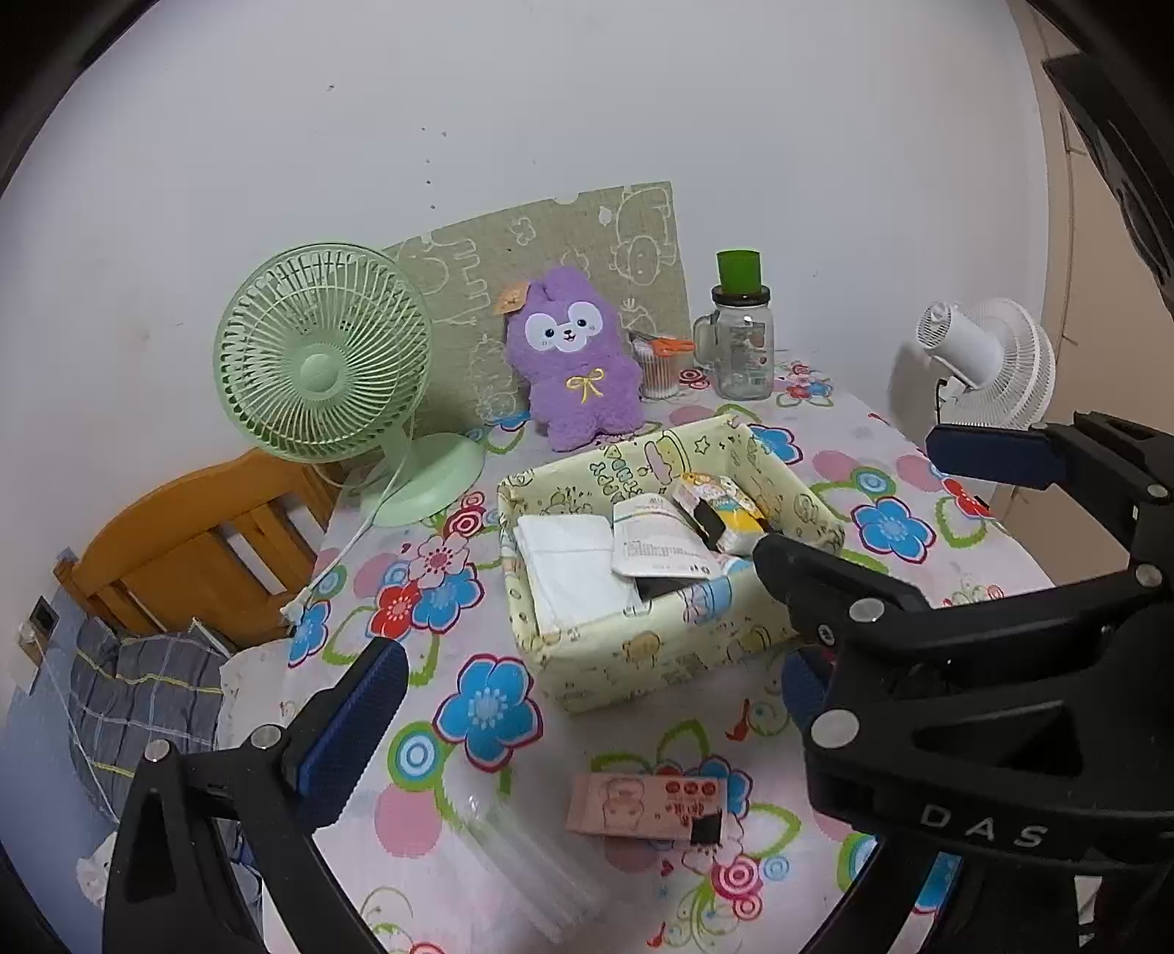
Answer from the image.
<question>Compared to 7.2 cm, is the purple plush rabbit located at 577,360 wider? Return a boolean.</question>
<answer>true</answer>
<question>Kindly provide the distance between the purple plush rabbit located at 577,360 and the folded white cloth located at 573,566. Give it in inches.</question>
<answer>12</answer>
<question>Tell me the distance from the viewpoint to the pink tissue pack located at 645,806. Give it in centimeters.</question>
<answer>22</answer>
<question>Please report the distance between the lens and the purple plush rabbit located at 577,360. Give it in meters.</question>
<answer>0.49</answer>
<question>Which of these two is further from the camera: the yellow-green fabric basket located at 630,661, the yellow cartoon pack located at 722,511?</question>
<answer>yellow cartoon pack</answer>
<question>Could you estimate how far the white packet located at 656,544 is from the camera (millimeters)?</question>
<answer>283</answer>
